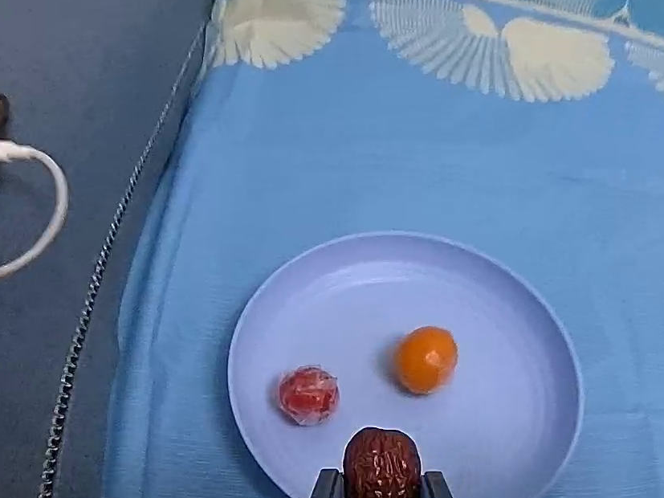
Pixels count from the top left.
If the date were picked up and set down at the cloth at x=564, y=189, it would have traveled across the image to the right.
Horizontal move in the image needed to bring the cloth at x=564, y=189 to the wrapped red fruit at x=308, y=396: left.
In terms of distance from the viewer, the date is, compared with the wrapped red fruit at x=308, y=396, closer.
